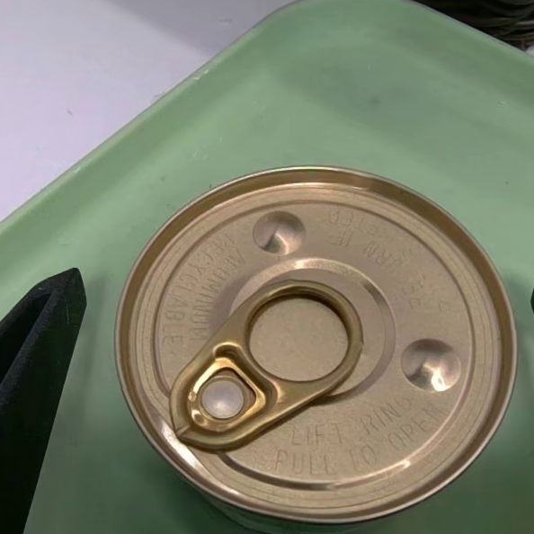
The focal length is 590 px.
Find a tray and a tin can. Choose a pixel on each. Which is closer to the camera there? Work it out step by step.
Tray: at (361, 84), depth: about 17.4 cm
Tin can: at (317, 327), depth: about 9.9 cm
Depths: 9.9 < 17.4
Answer: tin can
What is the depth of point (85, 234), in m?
0.15
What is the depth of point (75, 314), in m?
0.12
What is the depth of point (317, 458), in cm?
8.9
